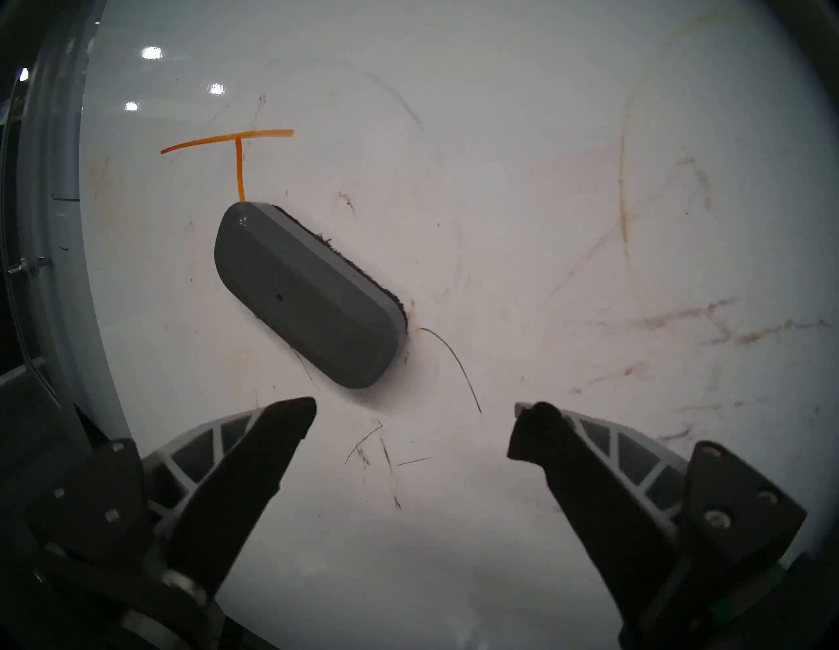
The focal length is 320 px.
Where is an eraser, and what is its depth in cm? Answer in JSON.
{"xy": [308, 295], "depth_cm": 16.2}
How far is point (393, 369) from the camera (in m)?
0.19
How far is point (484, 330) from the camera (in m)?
0.16
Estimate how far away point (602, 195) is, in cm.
12.5
